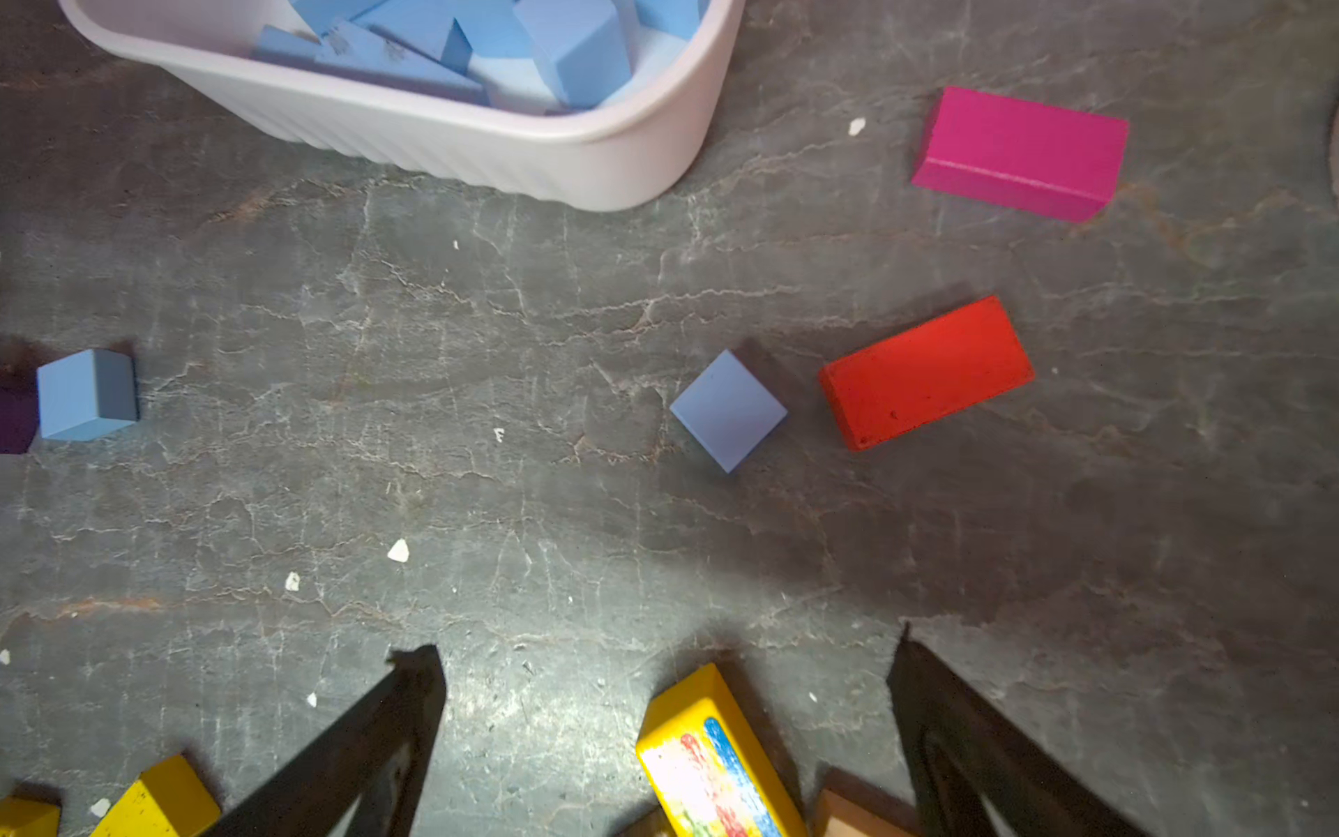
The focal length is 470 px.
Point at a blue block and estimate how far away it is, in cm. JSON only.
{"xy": [727, 411], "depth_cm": 16.4}
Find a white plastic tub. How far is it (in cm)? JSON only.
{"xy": [602, 158], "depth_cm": 14.6}
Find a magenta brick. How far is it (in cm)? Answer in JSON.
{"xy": [1011, 152], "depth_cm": 16.2}
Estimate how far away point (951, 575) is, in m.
0.161
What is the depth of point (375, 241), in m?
0.208
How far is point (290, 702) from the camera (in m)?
0.186
